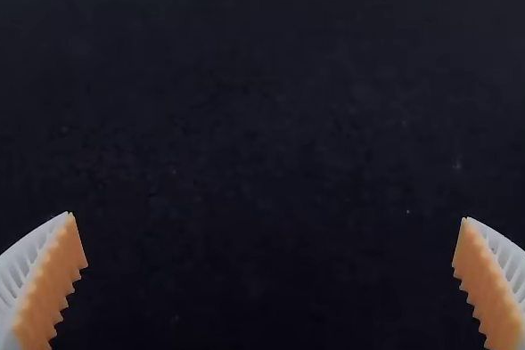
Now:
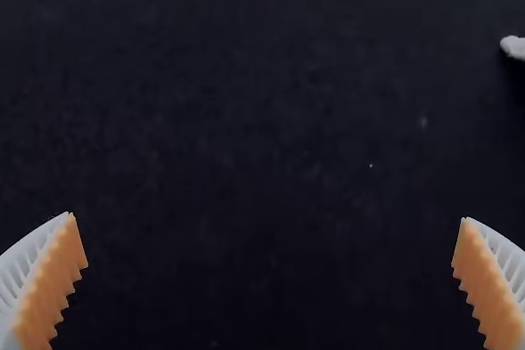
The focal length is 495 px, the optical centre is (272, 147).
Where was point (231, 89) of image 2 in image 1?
[273, 133]
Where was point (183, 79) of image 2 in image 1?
[225, 122]
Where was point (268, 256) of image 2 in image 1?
[310, 301]
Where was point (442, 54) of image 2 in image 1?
[476, 96]
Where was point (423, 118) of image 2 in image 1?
[458, 163]
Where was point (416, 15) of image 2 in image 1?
[452, 55]
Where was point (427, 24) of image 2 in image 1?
[462, 64]
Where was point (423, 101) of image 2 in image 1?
[458, 145]
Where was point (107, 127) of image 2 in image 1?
[150, 170]
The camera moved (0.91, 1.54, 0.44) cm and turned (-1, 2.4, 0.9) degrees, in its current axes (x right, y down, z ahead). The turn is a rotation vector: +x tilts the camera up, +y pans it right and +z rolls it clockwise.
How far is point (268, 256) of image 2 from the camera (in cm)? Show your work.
Same point in image 1: (310, 301)
Lens distortion: too large to triangulate
Depth ~ 17.4 cm
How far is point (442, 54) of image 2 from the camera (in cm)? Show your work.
Same point in image 1: (476, 96)
Lens distortion: too large to triangulate
Depth ~ 23.5 cm
